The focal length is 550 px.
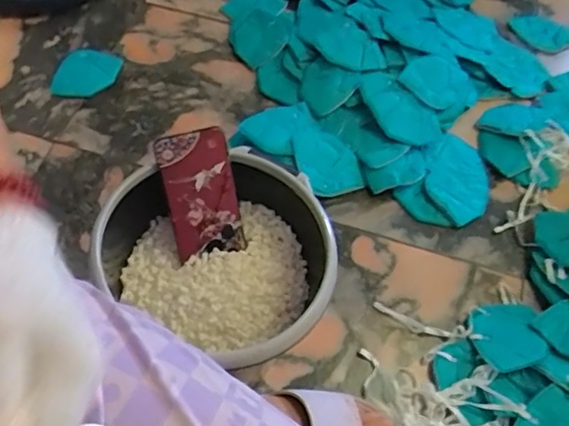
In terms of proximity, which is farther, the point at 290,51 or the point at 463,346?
the point at 290,51

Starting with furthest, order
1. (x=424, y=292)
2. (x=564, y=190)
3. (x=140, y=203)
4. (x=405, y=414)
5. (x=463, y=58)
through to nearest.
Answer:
(x=463, y=58), (x=564, y=190), (x=424, y=292), (x=405, y=414), (x=140, y=203)

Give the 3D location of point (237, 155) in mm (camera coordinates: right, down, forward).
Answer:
(-55, -64, 618)

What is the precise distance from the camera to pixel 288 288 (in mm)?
616

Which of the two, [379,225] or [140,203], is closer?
[140,203]

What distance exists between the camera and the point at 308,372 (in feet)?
2.504

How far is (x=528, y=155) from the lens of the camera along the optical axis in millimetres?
990

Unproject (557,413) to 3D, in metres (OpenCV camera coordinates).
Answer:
(0.344, 0.256, 0.733)

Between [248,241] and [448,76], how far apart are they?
600 millimetres

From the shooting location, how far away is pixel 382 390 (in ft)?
2.502

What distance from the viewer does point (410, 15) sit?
1115 millimetres

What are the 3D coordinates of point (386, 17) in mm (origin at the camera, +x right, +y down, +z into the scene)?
(194, -381, 1107)

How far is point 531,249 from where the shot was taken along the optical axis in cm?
90.5

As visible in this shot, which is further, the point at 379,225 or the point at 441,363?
the point at 379,225

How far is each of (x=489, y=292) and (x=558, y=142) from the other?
12.86 inches

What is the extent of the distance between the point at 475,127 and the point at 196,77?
1.696ft

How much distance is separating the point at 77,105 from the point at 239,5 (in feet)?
1.326

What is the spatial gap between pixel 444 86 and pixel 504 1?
0.376 m

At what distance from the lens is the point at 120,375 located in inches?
12.94

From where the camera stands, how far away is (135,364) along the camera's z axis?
1.098ft

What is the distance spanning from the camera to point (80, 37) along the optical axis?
1063 mm

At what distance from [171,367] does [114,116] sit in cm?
71.1

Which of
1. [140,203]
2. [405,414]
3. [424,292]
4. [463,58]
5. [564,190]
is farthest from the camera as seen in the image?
[463,58]
